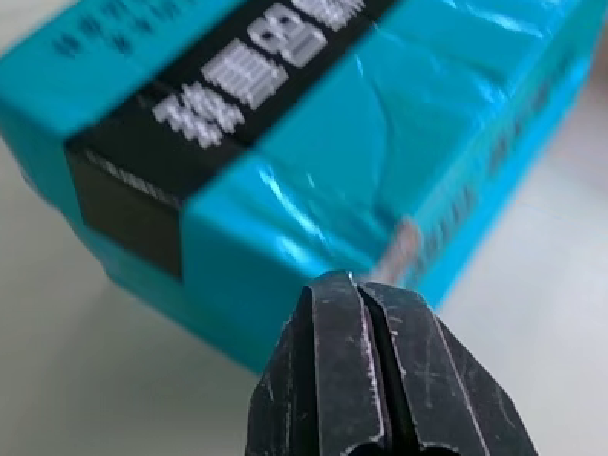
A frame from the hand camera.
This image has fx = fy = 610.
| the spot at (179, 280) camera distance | 14 cm |
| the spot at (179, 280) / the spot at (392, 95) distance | 6 cm |
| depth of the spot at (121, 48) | 14 cm |
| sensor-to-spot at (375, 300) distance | 8 cm |
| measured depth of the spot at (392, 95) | 14 cm |
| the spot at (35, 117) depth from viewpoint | 12 cm |
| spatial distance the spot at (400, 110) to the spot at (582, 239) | 9 cm |
